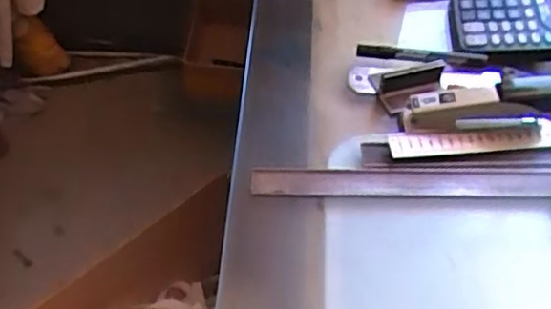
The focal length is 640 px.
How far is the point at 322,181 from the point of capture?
1.941 ft

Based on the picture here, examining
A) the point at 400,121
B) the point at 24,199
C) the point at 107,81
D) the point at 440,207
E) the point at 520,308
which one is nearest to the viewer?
the point at 520,308

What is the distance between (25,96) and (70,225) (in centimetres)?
41.7

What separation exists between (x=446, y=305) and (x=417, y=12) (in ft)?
1.37

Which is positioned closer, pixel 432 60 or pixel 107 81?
pixel 432 60

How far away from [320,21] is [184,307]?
0.47 meters

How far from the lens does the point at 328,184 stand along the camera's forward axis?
591 mm

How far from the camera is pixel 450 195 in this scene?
595 millimetres

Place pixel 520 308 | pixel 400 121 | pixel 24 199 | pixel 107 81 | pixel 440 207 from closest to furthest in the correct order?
1. pixel 520 308
2. pixel 440 207
3. pixel 400 121
4. pixel 24 199
5. pixel 107 81

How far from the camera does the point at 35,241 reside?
1504 mm

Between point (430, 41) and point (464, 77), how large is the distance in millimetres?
130

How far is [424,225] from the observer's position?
22.38 inches

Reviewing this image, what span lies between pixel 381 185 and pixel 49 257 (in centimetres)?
108.2

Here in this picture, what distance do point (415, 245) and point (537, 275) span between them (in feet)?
0.34

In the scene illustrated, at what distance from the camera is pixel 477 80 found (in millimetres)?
715

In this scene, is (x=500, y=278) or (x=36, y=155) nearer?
(x=500, y=278)

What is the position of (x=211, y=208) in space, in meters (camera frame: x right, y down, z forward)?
(-0.087, 0.073, 0.873)

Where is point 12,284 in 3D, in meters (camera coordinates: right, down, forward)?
(-0.592, 0.294, 1.455)

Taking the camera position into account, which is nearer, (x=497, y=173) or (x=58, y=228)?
(x=497, y=173)

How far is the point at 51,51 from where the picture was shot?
1794 millimetres

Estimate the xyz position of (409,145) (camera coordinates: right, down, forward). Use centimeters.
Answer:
(13.0, -0.9, 61.8)

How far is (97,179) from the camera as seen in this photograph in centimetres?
170.0

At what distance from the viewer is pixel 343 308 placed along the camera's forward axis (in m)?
0.51
